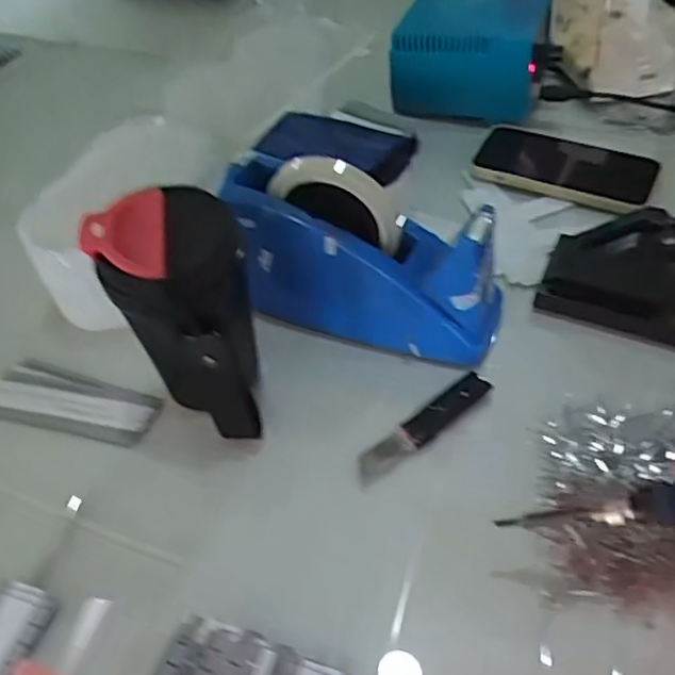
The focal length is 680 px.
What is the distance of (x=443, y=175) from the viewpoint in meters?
0.628

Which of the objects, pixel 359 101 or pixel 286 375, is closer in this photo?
pixel 286 375

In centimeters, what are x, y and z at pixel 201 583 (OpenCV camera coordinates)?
(-7.8, 14.2, 39.0)

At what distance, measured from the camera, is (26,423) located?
0.479m

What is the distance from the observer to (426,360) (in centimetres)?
49.0

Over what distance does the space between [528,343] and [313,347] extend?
15.8 cm

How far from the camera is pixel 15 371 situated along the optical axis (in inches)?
20.16

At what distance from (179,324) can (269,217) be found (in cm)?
11.8

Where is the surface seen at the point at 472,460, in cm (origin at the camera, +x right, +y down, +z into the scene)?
(8.6, 7.8, 43.2)

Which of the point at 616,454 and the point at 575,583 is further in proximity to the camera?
the point at 616,454

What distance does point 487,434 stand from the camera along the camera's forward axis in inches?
17.54

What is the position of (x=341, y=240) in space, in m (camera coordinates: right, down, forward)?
(0.003, -0.067, 0.464)

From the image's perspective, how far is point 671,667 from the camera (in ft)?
1.138

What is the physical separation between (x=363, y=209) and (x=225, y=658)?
282mm

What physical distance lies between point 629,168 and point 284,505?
45.3 cm

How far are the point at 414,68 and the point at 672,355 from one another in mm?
369

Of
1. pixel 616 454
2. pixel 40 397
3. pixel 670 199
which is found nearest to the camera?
pixel 616 454

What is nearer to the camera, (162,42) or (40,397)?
(40,397)

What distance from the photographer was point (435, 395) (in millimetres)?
461

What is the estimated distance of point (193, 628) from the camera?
0.356m

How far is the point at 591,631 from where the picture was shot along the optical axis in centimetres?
36.2

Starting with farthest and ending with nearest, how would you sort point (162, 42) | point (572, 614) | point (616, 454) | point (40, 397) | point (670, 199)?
point (162, 42)
point (670, 199)
point (40, 397)
point (616, 454)
point (572, 614)

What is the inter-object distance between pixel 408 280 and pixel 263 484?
0.167 meters
